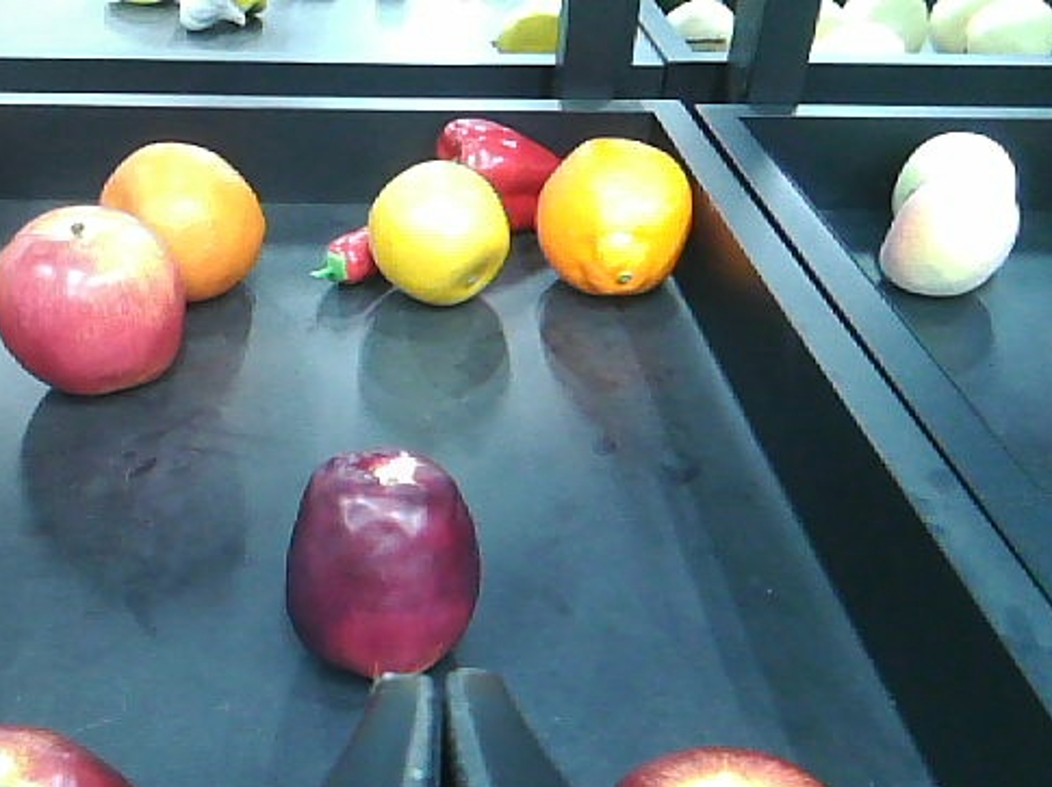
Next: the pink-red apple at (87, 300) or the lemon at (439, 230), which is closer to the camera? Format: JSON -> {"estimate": "pink-red apple"}
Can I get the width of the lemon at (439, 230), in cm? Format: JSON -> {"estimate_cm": 8.4}
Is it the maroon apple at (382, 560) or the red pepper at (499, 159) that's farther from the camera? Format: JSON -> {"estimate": "red pepper"}
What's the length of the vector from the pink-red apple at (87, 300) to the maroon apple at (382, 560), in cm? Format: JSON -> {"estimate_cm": 24.5}
